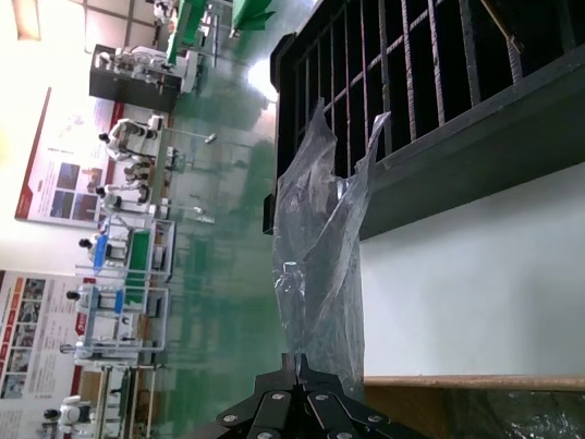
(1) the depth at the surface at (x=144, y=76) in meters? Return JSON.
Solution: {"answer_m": 6.56}
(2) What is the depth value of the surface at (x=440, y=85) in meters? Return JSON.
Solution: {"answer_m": 0.40}
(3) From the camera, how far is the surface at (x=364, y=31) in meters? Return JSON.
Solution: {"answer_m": 0.54}
